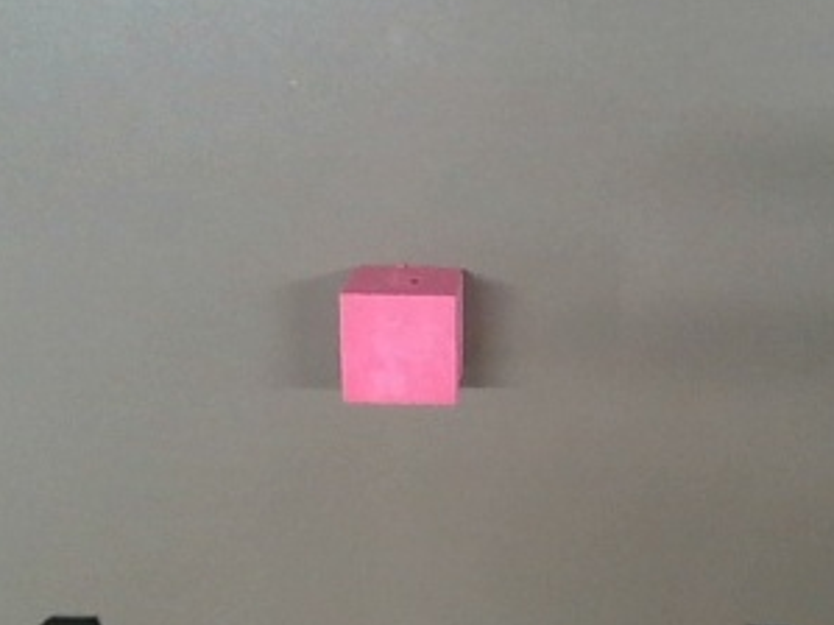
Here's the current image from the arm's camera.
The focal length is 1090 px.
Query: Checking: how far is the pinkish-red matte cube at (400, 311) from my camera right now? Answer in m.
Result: 0.550m.
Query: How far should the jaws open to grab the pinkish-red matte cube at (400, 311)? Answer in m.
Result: 0.062m.
